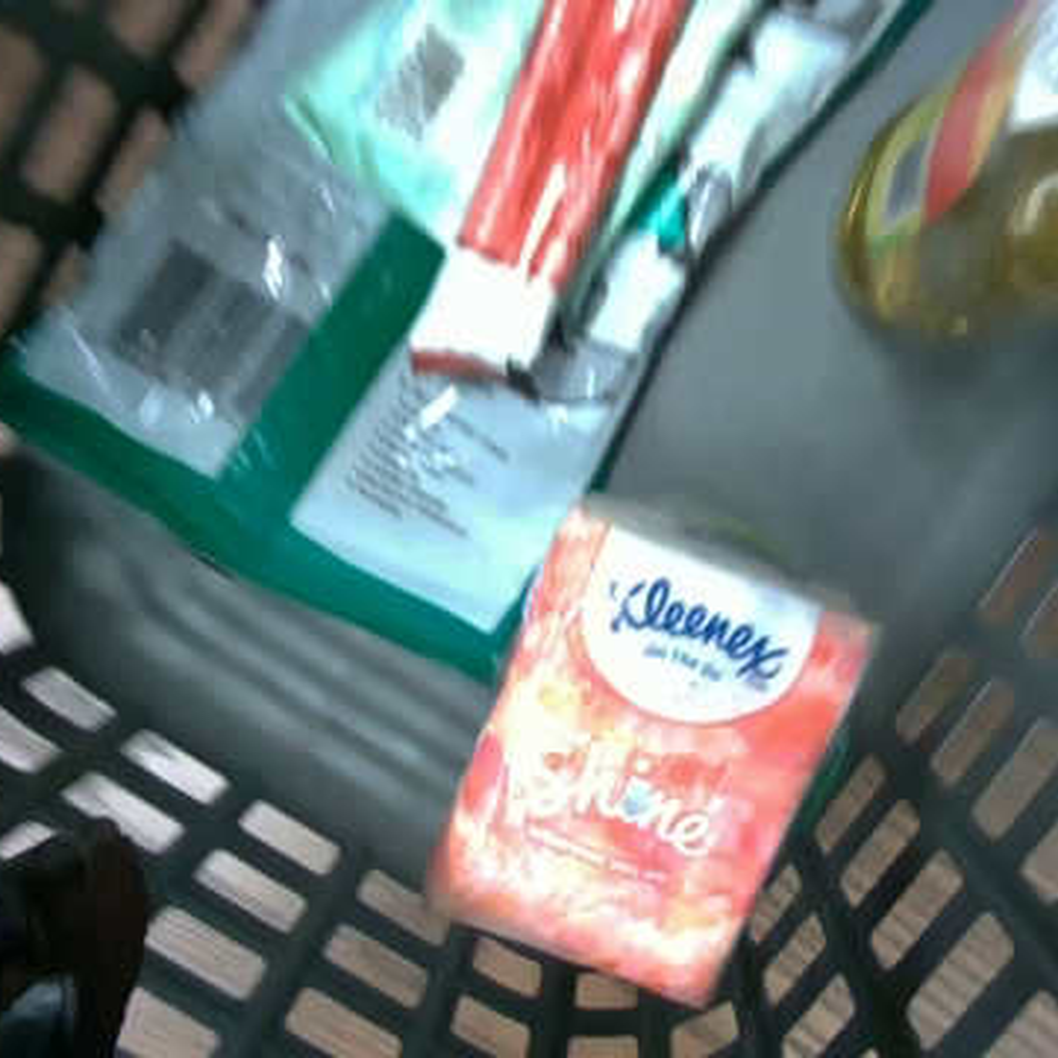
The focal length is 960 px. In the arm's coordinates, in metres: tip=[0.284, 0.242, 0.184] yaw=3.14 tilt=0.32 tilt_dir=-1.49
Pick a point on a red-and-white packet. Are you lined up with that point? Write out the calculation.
Red-and-white packet: at (686, 665)
Where the gripper would land: (642, 693)
Gap right in the picture ≈ 0.006 m
Gap up in the picture ≈ 0.004 m
Picture right, in the arm's axes = (cos(yaw), sin(yaw)) = (cos(3.14), sin(3.14)) = (-1.000, 0.002)
Picture up, in the arm's axes = (-sin(yaw), cos(yaw)) = (-0.002, -1.000)
Move = gap right · picture right + gap up · picture up = 0.006 · (-1.000, 0.002) + 0.004 · (-0.002, -1.000) = (-0.006, -0.004) m
Target = tip + move = (0.284, 0.242) + (-0.006, -0.004) = (0.278, 0.238) m
Distance to move = √((-0.006)² + (-0.004)²) = 0.007 m
Lined up (within 0.02 m)? 0.007 < 0.02, so yes
